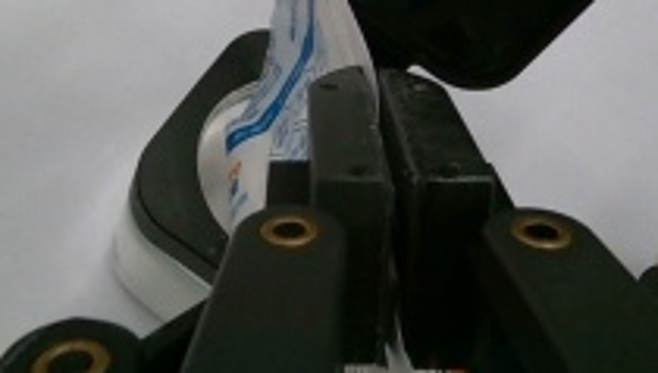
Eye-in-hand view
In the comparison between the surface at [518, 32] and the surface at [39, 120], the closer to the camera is the surface at [518, 32].
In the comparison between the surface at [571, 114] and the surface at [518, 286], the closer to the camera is the surface at [518, 286].
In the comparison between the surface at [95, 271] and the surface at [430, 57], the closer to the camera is the surface at [430, 57].
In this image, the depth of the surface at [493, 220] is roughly 0.081 m.
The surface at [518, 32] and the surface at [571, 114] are 0.179 m apart.
